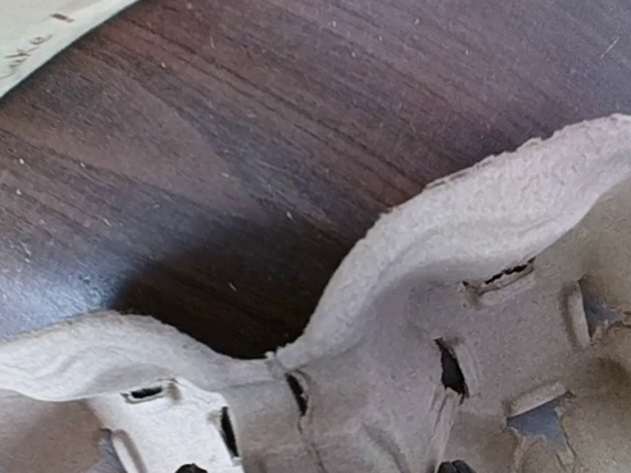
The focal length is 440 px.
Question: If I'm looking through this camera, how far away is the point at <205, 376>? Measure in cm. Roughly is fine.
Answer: It's 8 cm away.

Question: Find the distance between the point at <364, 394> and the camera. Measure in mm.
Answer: Approximately 84 mm.

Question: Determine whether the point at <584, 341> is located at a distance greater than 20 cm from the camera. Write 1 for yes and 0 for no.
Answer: 0

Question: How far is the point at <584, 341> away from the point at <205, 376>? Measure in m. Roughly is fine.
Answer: I'd say 0.11 m.

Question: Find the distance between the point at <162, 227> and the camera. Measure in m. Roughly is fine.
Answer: I'd say 0.12 m.

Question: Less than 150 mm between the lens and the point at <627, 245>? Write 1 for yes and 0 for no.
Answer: 1

